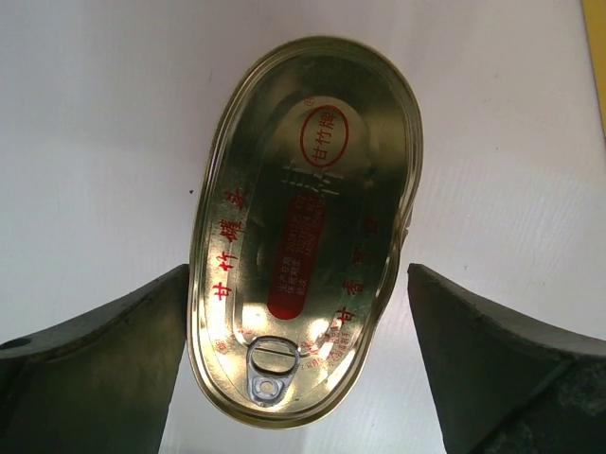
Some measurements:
(1) closer one? the white table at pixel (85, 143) / the flat oval tin
Solution: Of the flat oval tin and the white table, the one nearer the lens is the flat oval tin.
(2) how wide would u say the flat oval tin is
Measure in mm.
Solution: The flat oval tin measures 72 mm across.
